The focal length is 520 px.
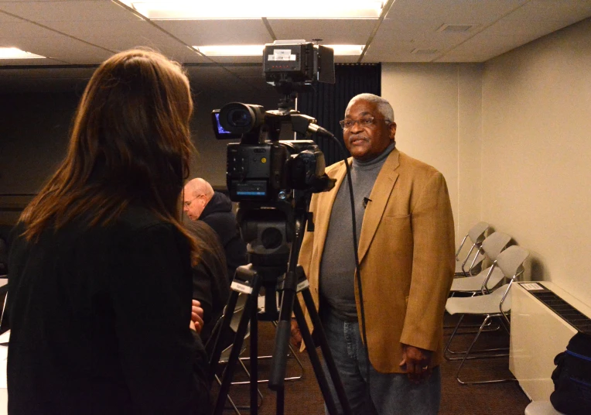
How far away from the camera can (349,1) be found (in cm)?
328

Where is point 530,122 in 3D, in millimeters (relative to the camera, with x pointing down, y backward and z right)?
(-658, -4047, 1824)

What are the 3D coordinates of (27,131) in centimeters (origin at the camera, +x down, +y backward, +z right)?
(-125, -856, -441)

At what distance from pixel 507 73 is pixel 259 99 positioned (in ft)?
15.6

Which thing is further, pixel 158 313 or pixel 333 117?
pixel 333 117

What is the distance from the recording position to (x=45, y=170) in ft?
28.0

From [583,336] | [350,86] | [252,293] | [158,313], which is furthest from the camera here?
[350,86]

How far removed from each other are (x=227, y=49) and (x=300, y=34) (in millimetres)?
1064

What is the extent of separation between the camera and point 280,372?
105 centimetres

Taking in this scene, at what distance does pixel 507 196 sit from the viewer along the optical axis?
456cm

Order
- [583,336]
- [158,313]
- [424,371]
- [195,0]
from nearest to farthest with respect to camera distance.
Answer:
1. [158,313]
2. [424,371]
3. [583,336]
4. [195,0]

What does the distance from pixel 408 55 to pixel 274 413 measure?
3.31 m

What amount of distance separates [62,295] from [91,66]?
18.1 feet

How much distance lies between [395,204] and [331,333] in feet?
1.76

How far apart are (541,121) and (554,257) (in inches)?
39.6

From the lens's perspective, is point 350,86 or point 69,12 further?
point 350,86

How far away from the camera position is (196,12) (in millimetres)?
3410

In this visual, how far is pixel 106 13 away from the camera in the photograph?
3281 mm

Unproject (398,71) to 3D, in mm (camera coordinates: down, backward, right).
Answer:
(-1368, -5246, 1040)

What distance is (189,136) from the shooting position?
40.7 inches

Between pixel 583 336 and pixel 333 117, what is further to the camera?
pixel 333 117

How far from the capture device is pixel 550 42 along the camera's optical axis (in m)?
3.75

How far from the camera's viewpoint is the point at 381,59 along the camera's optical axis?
16.5ft
